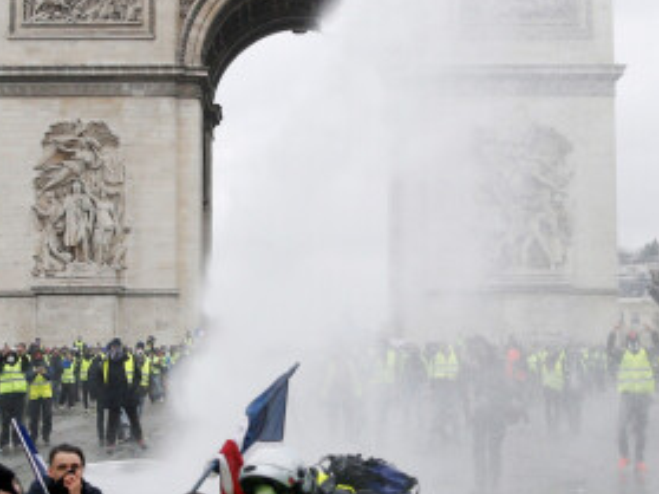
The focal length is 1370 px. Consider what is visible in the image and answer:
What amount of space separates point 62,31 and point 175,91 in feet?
10.2

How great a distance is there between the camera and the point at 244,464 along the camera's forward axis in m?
6.84

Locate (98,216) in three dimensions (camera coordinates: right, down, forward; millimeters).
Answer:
(-5498, -729, 32430)

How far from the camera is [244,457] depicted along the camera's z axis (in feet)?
24.4

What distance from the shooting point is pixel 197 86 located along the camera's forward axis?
1316 inches

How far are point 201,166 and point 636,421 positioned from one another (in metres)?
20.0

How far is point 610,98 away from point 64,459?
27.8m

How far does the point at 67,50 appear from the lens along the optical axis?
3308 cm

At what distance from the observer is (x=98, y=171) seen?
107ft

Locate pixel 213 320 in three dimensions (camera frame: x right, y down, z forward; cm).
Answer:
(-158, 100, 1864)

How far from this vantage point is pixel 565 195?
32.1 metres

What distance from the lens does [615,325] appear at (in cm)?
3108

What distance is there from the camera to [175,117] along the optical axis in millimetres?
33040

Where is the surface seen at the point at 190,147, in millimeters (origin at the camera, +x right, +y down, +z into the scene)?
(-3388, -2409, 33226)

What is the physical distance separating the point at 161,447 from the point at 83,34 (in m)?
17.2

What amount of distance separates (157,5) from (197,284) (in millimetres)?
6888

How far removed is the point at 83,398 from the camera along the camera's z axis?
30130 mm
